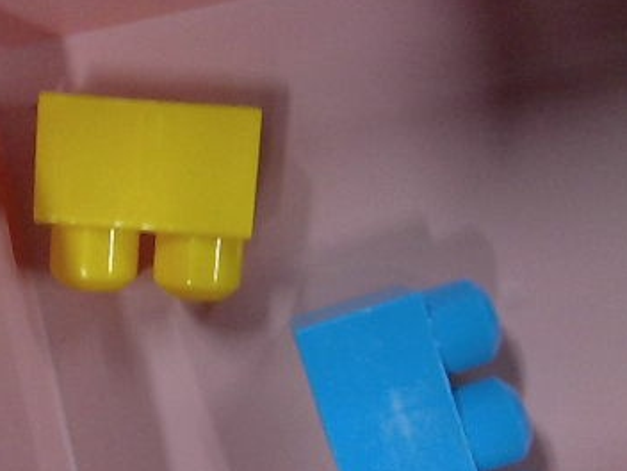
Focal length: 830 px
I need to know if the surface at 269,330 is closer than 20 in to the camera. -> yep
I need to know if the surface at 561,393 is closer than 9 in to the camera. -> nope
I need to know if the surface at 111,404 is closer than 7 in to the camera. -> nope
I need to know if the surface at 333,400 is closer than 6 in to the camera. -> nope
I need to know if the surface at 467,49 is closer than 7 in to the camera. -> nope
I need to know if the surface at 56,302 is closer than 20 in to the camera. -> yep
